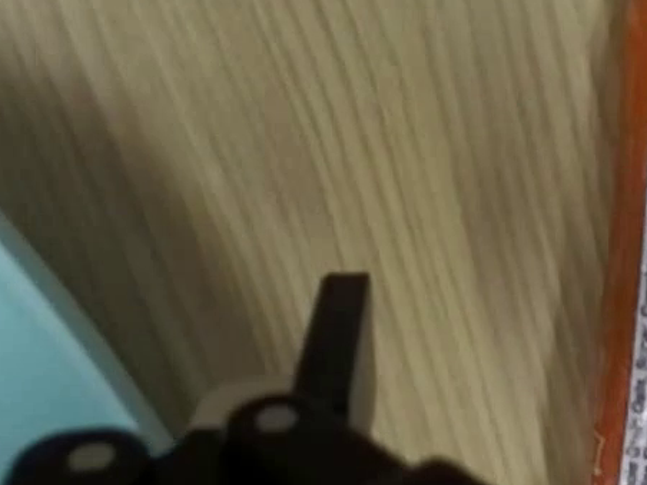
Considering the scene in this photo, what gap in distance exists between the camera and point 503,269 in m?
0.193

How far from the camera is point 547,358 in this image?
0.196 m

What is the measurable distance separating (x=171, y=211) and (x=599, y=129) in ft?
0.263

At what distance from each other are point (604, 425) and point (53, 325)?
9.2cm

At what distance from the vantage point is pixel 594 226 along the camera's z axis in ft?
0.620

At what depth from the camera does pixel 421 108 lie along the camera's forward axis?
0.187 m

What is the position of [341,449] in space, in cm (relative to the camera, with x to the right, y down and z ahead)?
(0.2, 2.1, 10.7)

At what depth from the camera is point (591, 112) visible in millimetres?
184

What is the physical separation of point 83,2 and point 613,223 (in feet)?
0.334

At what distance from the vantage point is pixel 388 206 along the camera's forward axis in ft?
0.632

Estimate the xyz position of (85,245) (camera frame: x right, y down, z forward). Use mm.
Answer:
(-44, 0, 202)

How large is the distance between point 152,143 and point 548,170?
73mm

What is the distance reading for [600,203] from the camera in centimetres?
18.8

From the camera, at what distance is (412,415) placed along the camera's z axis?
202 mm

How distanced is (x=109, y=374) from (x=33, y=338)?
0.033 m

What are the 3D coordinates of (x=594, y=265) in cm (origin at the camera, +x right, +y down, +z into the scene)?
(5.1, 0.4, 19.1)

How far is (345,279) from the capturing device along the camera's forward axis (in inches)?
5.97
